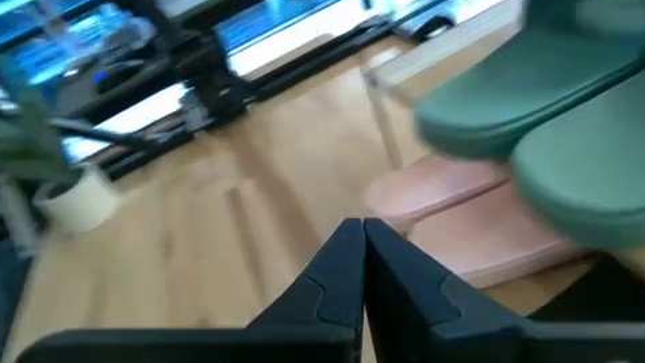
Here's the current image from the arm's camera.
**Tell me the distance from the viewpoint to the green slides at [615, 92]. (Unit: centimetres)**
Estimated at 23.7 centimetres.

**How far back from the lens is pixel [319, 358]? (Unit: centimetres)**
Maybe 3.5 centimetres.

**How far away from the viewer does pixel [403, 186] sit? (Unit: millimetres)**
That's 485 millimetres.

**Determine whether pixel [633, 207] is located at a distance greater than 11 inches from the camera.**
no

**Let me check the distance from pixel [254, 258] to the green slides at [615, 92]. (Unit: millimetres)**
389 millimetres

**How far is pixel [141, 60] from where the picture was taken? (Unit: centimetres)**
The depth is 105.4 centimetres.

